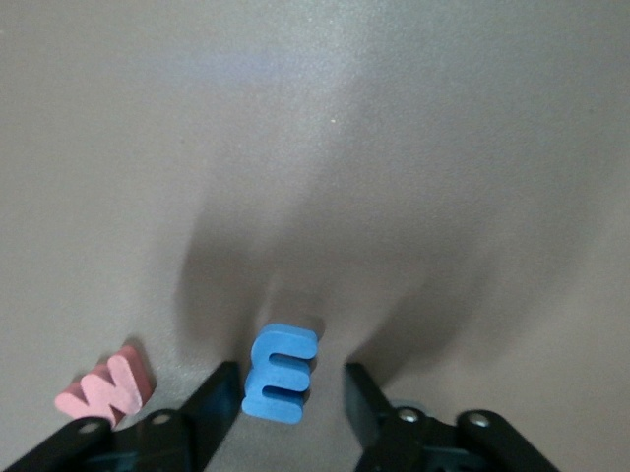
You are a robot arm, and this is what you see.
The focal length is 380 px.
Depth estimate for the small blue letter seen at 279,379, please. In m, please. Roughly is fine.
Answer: about 0.14 m
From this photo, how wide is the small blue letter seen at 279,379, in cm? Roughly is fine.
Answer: about 2 cm
